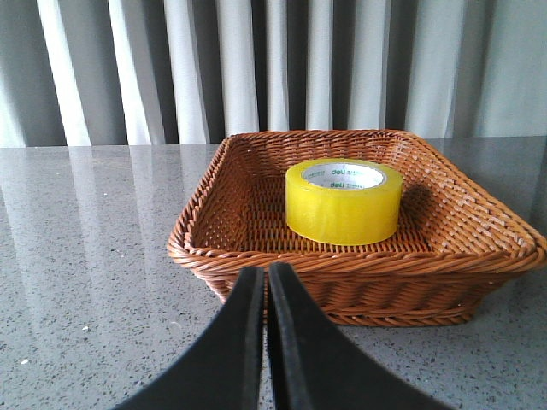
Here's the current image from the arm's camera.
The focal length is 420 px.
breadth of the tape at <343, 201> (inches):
4
